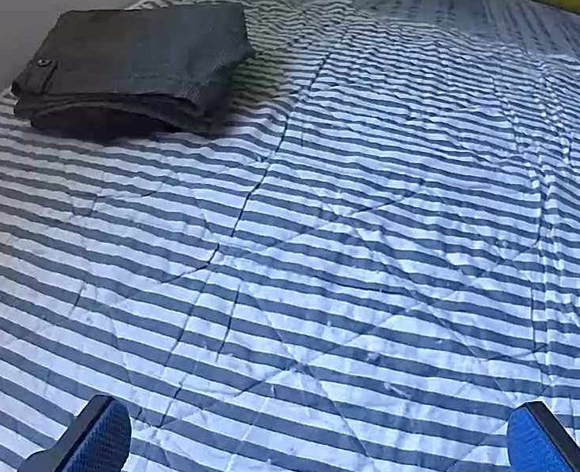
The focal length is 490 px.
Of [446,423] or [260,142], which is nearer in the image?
[446,423]

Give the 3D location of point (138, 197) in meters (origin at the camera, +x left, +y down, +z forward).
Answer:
(0.138, -0.035, 0.429)

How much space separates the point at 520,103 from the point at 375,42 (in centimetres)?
25.5

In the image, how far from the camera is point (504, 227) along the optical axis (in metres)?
0.419

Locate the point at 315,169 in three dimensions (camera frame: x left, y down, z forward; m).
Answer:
(-0.024, -0.064, 0.469)

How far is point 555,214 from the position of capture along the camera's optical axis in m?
0.434

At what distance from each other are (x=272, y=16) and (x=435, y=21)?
0.342 meters

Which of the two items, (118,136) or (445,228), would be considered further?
(118,136)

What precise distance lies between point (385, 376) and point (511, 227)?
0.210m

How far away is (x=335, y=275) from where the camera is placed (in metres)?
0.369

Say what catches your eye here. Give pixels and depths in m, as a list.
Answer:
- blue-and-white striped quilt (317, 236): 0.399 m

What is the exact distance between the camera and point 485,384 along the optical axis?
29.6 centimetres

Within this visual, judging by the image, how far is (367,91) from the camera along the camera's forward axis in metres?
0.599

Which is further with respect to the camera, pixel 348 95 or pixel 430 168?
pixel 348 95

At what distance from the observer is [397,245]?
1.288 feet

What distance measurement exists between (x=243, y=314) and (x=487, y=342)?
175 millimetres

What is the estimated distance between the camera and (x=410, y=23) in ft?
2.720

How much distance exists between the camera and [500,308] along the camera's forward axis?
347 millimetres
